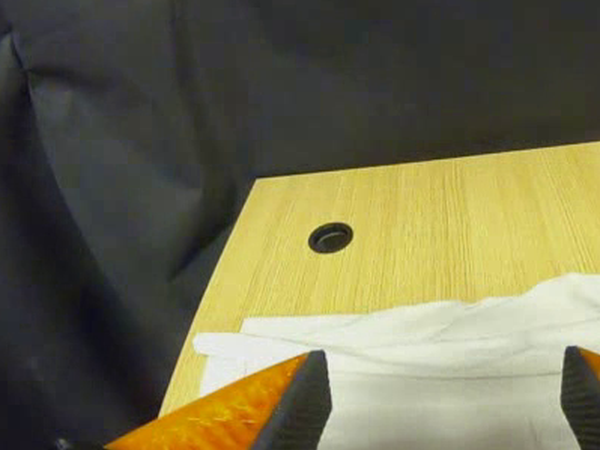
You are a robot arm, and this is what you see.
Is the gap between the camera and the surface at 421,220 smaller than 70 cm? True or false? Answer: True
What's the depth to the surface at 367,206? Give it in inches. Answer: The range from the camera to the surface at 367,206 is 24.2 in.
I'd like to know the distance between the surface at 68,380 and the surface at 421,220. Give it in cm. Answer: The direct distance between the surface at 68,380 and the surface at 421,220 works out to 59.1 cm.
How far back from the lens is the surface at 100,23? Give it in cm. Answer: From where the picture was taken, the surface at 100,23 is about 51.2 cm away.
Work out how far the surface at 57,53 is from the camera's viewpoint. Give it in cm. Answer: The surface at 57,53 sits 52.3 cm from the camera.
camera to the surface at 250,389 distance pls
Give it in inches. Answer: The z-distance from the camera to the surface at 250,389 is 5.1 in.
